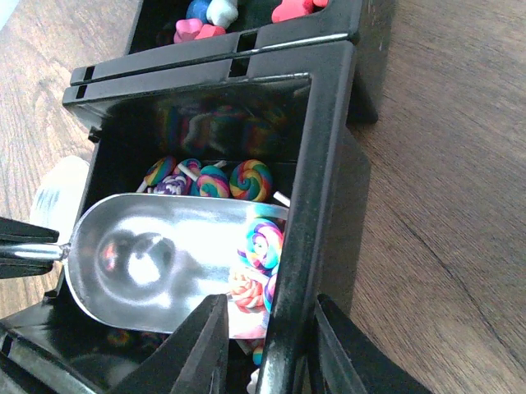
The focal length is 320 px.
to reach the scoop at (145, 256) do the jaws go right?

no

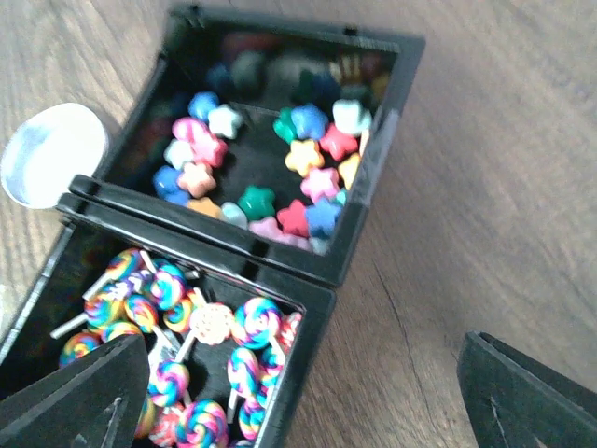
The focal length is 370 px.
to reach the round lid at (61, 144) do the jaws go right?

no

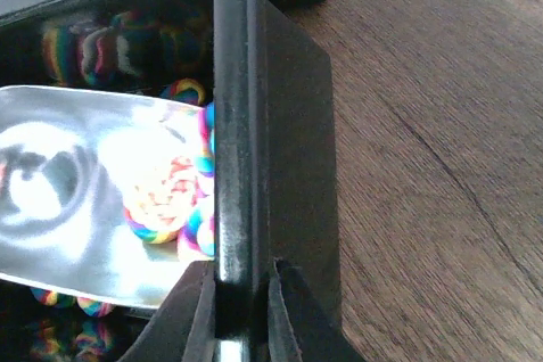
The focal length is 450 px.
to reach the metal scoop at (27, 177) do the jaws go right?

no

